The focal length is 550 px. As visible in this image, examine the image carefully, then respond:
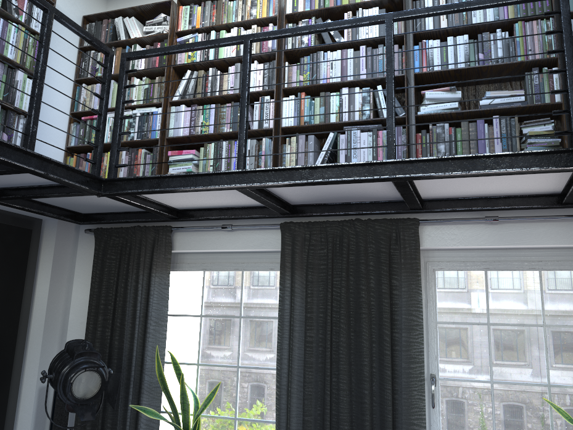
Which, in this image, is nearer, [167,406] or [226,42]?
[226,42]

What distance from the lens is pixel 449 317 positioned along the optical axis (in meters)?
3.52

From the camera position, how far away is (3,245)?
153 inches

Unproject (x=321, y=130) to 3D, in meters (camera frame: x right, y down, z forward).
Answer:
(0.24, -0.58, 3.72)

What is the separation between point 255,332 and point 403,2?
2.52 metres

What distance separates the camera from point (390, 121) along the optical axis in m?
2.77

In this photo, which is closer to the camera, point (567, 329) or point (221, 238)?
point (567, 329)

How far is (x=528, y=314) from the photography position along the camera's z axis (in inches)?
133

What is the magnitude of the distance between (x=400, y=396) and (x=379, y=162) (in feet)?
4.91

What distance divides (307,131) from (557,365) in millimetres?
2129

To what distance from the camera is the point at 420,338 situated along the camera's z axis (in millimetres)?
3363

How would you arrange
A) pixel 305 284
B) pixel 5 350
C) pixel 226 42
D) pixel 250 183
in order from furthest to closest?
1. pixel 5 350
2. pixel 305 284
3. pixel 226 42
4. pixel 250 183

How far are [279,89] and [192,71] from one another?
721 millimetres

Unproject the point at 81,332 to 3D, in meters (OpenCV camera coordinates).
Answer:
(-1.57, 0.90, 4.27)

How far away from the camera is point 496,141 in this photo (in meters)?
3.22

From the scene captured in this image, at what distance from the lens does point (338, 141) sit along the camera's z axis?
3576 millimetres

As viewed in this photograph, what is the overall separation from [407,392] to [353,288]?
27.4 inches

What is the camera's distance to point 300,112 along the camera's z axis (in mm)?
3699

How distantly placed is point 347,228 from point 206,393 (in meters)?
1.58

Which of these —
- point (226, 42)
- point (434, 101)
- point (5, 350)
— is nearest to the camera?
point (226, 42)

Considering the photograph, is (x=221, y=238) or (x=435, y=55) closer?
(x=435, y=55)

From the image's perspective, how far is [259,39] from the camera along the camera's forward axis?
314cm

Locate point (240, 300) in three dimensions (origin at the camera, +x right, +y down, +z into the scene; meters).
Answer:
(-0.34, 0.62, 4.03)
